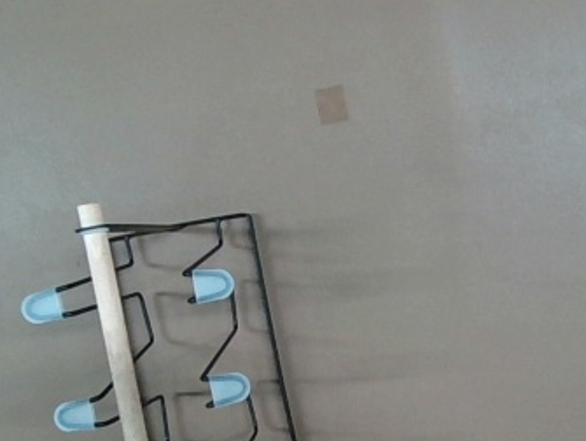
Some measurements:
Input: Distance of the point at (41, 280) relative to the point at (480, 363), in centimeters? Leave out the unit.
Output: 37.9
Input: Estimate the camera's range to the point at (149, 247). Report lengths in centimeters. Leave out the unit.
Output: 58.8
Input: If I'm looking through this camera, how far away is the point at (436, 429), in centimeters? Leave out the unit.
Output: 55.8
